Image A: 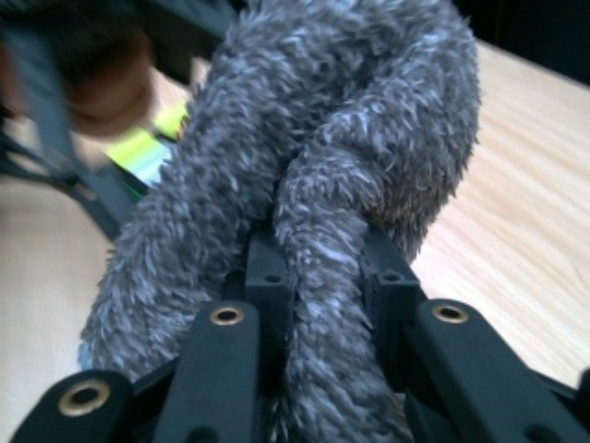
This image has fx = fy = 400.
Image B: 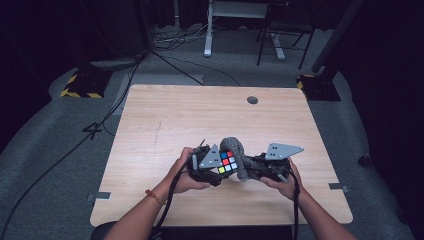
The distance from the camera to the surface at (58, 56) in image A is 13.1 cm.
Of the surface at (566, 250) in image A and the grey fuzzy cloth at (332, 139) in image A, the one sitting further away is the surface at (566, 250) in image A.
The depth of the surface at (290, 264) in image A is 8.3 cm.
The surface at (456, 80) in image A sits 9.0 cm from the camera.
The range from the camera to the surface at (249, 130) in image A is 8.6 cm.
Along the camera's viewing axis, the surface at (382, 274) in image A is 7.7 cm out.
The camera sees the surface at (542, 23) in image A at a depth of 126.8 cm.
